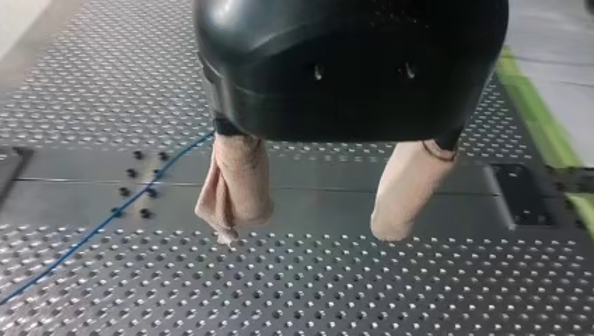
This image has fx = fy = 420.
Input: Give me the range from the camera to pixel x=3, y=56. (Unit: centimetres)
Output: 65
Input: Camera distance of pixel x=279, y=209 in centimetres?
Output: 49
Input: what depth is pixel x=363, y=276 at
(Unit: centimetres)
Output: 44
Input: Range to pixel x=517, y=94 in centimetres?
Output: 68
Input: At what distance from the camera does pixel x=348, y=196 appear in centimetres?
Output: 51
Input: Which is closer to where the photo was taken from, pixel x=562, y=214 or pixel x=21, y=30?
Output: pixel x=562, y=214
